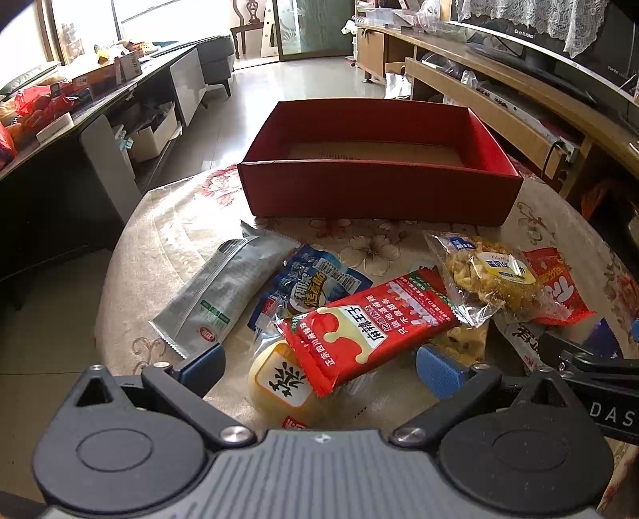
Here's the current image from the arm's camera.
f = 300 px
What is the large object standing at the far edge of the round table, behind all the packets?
It is an open, empty red box.
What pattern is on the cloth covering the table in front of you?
A floral print
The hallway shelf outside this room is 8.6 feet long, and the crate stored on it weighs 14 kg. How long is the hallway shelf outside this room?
8.6 feet
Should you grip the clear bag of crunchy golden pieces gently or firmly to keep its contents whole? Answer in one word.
Gently
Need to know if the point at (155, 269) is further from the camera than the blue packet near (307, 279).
Yes.
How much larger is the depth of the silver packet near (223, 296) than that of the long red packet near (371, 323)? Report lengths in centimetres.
5.1 cm.
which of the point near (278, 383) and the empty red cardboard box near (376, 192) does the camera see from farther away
The empty red cardboard box.
